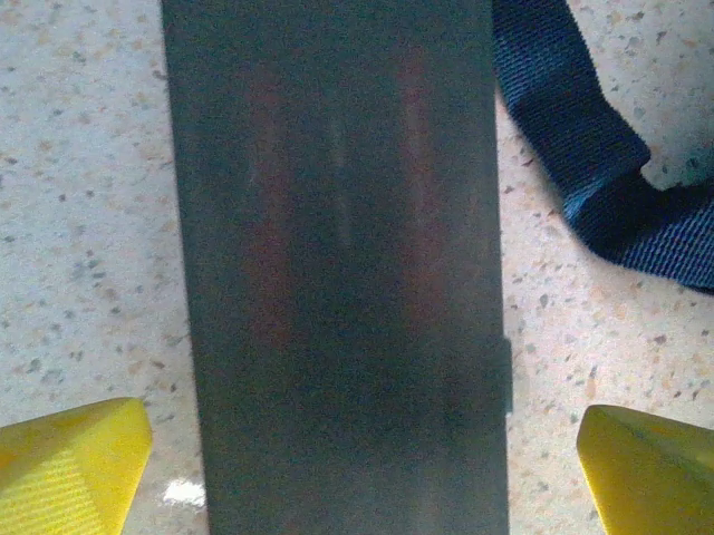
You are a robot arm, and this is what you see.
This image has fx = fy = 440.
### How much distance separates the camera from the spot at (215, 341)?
11.7 centimeters

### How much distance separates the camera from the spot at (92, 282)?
11.6 centimeters

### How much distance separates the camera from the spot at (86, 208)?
11.4 centimeters

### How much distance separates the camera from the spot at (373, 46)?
11.1 centimeters

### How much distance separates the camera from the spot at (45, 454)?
6.7 centimeters

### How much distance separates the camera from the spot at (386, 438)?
12.0 centimeters

